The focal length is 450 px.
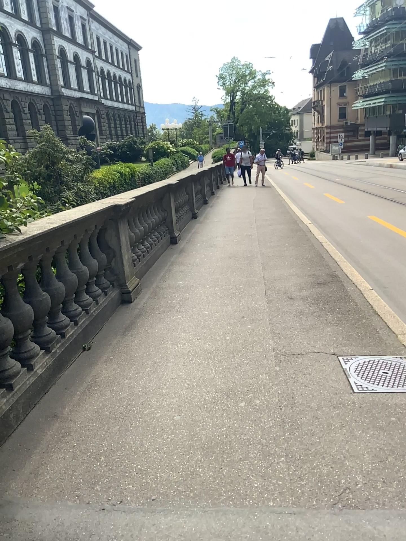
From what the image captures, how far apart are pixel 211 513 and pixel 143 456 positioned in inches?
21.5

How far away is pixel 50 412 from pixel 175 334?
150 cm

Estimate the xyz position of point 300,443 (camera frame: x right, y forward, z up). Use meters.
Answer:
(0.54, 2.45, -0.98)

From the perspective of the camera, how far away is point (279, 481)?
2.18 m

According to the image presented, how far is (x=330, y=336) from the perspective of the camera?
389 centimetres

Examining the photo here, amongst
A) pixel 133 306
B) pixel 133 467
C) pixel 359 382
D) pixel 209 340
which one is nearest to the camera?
pixel 133 467

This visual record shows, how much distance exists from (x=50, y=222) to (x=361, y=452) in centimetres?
251

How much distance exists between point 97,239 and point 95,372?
1285 millimetres

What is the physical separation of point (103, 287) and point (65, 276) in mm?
949

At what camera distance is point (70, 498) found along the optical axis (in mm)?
2107

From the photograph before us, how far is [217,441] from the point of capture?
99.0 inches

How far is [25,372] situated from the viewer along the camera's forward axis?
276cm

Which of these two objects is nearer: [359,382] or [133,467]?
[133,467]

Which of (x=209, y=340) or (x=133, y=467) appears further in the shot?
(x=209, y=340)

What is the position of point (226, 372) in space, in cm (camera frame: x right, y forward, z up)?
(18, 335, -80)

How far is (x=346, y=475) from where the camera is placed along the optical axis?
86.3 inches

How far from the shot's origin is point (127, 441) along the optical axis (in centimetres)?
254

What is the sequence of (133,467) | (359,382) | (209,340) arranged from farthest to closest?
1. (209,340)
2. (359,382)
3. (133,467)

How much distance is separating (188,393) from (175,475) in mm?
828

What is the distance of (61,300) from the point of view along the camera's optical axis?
3.39 metres

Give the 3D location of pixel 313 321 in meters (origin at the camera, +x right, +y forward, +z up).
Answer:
(1.05, 4.26, -0.54)

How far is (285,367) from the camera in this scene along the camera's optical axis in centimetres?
338
